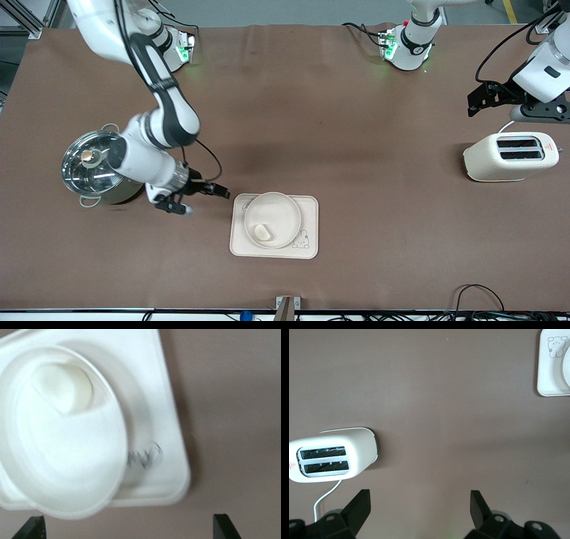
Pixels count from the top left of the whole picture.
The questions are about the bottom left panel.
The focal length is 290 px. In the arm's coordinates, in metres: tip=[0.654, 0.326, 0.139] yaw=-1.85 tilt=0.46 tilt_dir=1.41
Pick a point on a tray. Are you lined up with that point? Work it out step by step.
Tray: at (140, 336)
Going straight down, the gripper lands at: (197, 454)
Error right in the image ~ -0.059 m
Error up in the image ~ 0.118 m
Image right, in the arm's axes = (cos(yaw), sin(yaw)) = (cos(-1.85), sin(-1.85)) = (-0.276, -0.961)
Image up, in the arm's axes = (-sin(yaw), cos(yaw)) = (0.961, -0.276)
Move = error right * image right + error up * image up = -0.059 * (-0.276, -0.961) + 0.118 * (0.961, -0.276) = (0.130, 0.024) m
New position = tip + move = (0.654, 0.326) + (0.130, 0.024) = (0.784, 0.350) m
Distance to move = sqrt(0.130**2 + 0.024**2) = 0.132 m
Lined up (within 0.02 m)? 0.132 >= 0.02, so no
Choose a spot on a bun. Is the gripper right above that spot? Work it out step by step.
Bun: at (64, 387)
Going straight down, the gripper lands at: (197, 454)
Error right in the image ~ -0.139 m
Error up in the image ~ 0.067 m
Image right, in the arm's axes = (cos(yaw), sin(yaw)) = (cos(-1.85), sin(-1.85)) = (-0.276, -0.961)
Image up, in the arm's axes = (-sin(yaw), cos(yaw)) = (0.961, -0.276)
Move = error right * image right + error up * image up = -0.139 * (-0.276, -0.961) + 0.067 * (0.961, -0.276) = (0.103, 0.115) m
New position = tip + move = (0.654, 0.326) + (0.103, 0.115) = (0.757, 0.441) m
Distance to move = sqrt(0.103**2 + 0.115**2) = 0.154 m
Lined up (within 0.02 m)? 0.154 >= 0.02, so no
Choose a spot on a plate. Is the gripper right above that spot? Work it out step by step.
Plate: at (59, 461)
Going straight down, the gripper lands at: (197, 454)
Error right in the image ~ -0.177 m
Error up in the image ~ -0.029 m
Image right, in the arm's axes = (cos(yaw), sin(yaw)) = (cos(-1.85), sin(-1.85)) = (-0.276, -0.961)
Image up, in the arm's axes = (-sin(yaw), cos(yaw)) = (0.961, -0.276)
Move = error right * image right + error up * image up = -0.177 * (-0.276, -0.961) + (-0.029) * (0.961, -0.276) = (0.021, 0.178) m
New position = tip + move = (0.654, 0.326) + (0.021, 0.178) = (0.675, 0.504) m
Distance to move = sqrt(0.021**2 + 0.178**2) = 0.179 m
Lined up (within 0.02 m)? 0.179 >= 0.02, so no
